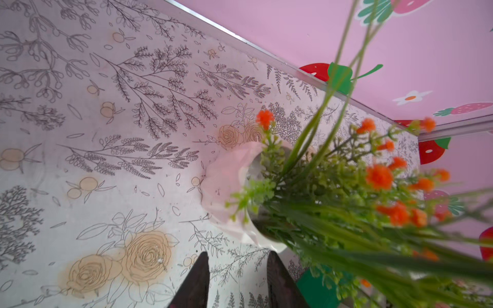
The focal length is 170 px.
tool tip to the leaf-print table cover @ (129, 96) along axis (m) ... 0.108
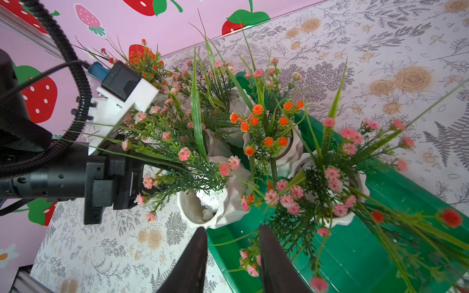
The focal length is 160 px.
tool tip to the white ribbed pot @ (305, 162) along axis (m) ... 0.126
